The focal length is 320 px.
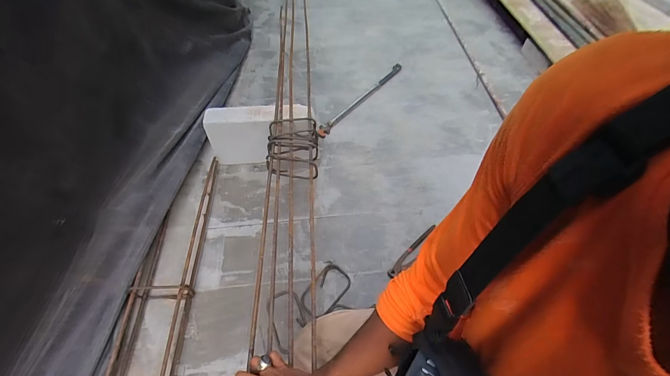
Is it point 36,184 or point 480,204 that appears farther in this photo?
point 36,184

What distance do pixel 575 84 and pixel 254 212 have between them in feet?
2.968

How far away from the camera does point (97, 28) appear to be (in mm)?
809

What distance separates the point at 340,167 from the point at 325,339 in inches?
24.09

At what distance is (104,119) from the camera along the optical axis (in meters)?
0.884

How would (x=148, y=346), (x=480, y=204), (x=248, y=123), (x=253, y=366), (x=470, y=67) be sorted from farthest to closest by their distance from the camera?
(x=470, y=67)
(x=248, y=123)
(x=148, y=346)
(x=253, y=366)
(x=480, y=204)

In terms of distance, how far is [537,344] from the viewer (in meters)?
0.278

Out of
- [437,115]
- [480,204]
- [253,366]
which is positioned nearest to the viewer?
[480,204]

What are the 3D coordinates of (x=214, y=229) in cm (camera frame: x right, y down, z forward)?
(-36.6, 12.6, 97.8)

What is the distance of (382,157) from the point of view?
115.6cm

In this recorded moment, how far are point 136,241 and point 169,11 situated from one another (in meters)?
0.808

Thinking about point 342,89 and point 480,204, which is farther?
point 342,89

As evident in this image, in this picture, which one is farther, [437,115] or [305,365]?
[437,115]

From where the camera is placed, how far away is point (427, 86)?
1412 mm

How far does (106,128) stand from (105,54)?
0.635 ft

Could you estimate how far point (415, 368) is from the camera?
1.184ft

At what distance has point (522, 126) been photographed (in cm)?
26.6

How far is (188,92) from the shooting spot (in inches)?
47.38

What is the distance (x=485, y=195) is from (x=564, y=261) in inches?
4.07

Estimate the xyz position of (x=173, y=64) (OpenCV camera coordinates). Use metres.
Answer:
(-0.582, -0.446, 1.161)

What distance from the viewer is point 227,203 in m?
1.030

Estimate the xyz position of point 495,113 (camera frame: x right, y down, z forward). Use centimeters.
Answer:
(64.4, -29.8, 128.9)

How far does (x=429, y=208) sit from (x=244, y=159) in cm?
63.9
